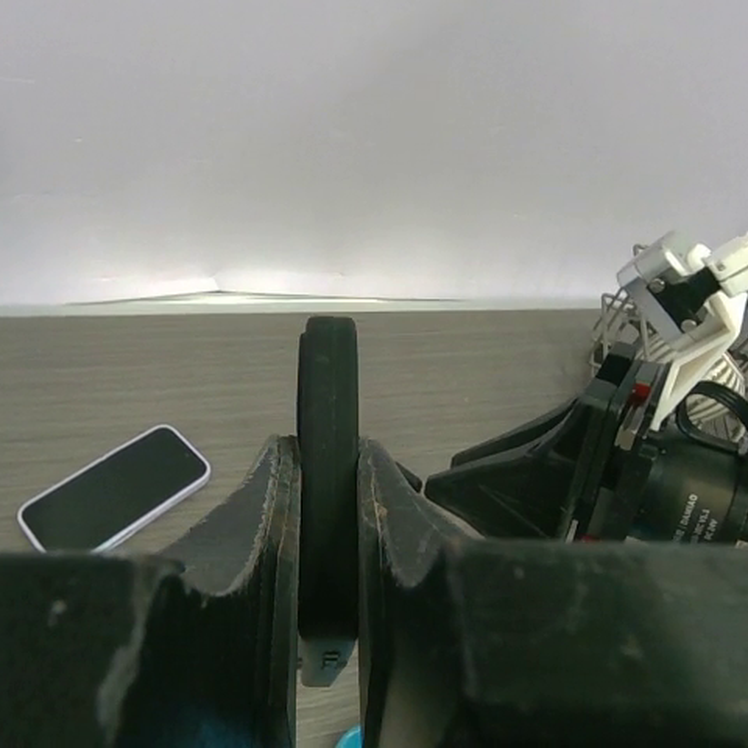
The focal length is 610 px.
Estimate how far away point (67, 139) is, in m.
0.57
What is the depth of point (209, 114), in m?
0.58
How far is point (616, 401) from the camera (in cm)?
25.3
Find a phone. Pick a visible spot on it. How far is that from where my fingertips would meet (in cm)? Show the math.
Where the fingertips would meet: pixel (327, 452), depth: about 14.9 cm
Phone: pixel (109, 499), depth: about 51.3 cm
Forward = object depth - fingertip depth = 51.3 - 14.9 = 36.4 cm
Right of the fingertips: about -19.1 cm
Down from the fingertips: about 8.5 cm
Total distance = sqrt(forward^2 + right^2 + down^2) = sqrt(36.4^2 + (-19.1)^2 + 8.5^2) = 42.0 cm
